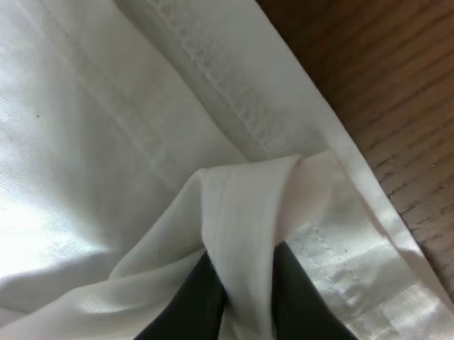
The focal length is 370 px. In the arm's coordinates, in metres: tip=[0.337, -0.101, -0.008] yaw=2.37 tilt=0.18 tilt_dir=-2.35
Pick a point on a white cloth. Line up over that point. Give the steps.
White cloth: at (85, 88)
Spot straight below the gripper: (247, 270)
Offset right in the picture ≈ -0.038 m
Offset up in the picture ≈ 0.047 m
Picture right, in the arm's axes = (cos(yaw), sin(yaw)) = (cos(2.37), sin(2.37)) = (-0.717, 0.697)
Picture up, in the arm's axes = (-sin(yaw), cos(yaw)) = (-0.697, -0.717)
Move = offset right × picture right + offset up × picture up = -0.038 × (-0.717, 0.697) + 0.047 × (-0.697, -0.717) = (-0.006, -0.060) m
Goal = tip + move = (0.337, -0.101) + (-0.006, -0.060) = (0.331, -0.161) m
Distance to move = √((-0.006)² + (-0.060)²) = 0.060 m
Lined up before the move (within 0.02 m)? 0.060 ≥ 0.02, so no
